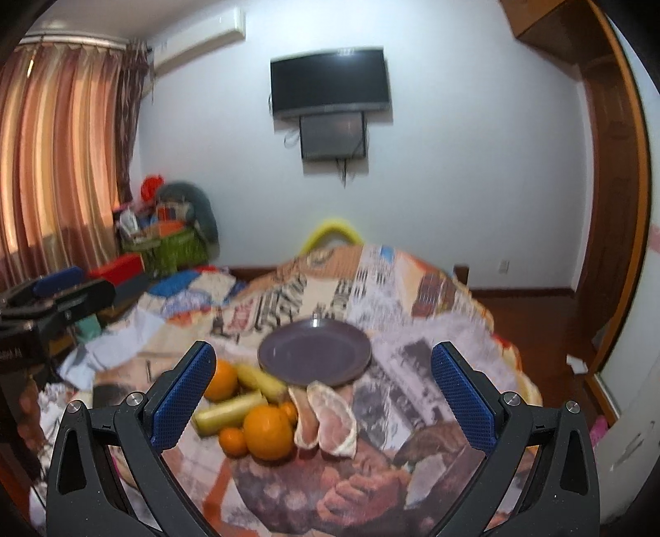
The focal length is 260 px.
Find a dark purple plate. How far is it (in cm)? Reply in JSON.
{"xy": [328, 351], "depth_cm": 43.1}
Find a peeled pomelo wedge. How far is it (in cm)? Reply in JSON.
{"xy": [338, 426], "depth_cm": 26.1}
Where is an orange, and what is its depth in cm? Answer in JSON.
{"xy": [267, 426], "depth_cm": 23.2}
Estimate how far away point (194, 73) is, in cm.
135.9
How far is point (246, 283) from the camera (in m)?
1.18
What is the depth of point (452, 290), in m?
0.67
